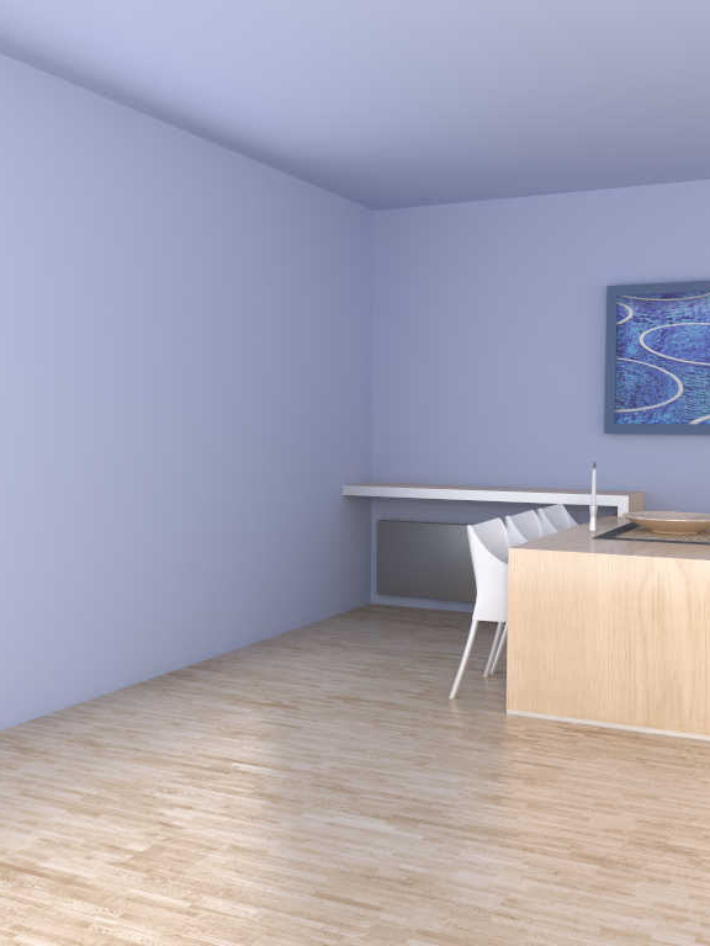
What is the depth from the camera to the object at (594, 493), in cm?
547.1
